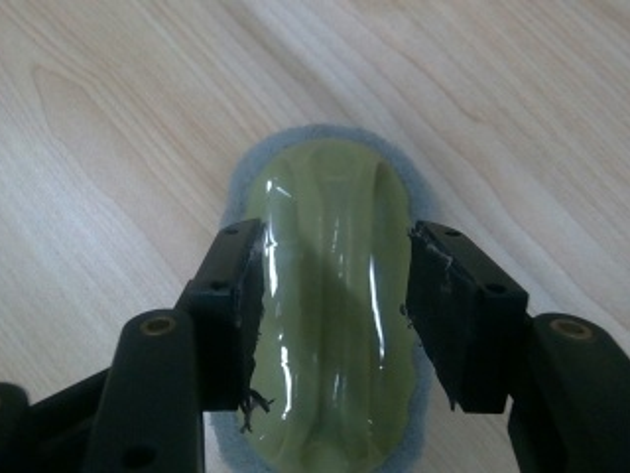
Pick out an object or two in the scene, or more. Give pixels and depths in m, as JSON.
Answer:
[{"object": "sponge", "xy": [331, 296], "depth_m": 0.135}]

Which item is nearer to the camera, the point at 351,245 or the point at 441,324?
the point at 441,324

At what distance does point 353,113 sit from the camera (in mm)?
185

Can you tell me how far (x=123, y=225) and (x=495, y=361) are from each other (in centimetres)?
15.1

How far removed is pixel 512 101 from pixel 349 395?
0.470 feet

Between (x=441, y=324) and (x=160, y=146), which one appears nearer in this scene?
(x=441, y=324)

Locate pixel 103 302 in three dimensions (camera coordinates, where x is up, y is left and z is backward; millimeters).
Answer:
(-27, 87, -171)

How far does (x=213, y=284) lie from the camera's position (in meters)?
0.078

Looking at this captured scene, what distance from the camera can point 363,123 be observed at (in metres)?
0.185

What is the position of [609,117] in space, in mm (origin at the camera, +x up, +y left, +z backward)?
(52, -128, -192)

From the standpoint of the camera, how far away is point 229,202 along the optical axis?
17.8 cm

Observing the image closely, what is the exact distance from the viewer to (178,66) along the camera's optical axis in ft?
0.601

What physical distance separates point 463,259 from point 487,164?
0.382ft

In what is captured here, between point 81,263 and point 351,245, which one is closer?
point 351,245

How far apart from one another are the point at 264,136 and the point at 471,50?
9.9cm

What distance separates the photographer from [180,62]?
0.184 m

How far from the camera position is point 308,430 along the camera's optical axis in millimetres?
132

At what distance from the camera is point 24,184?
0.174 meters
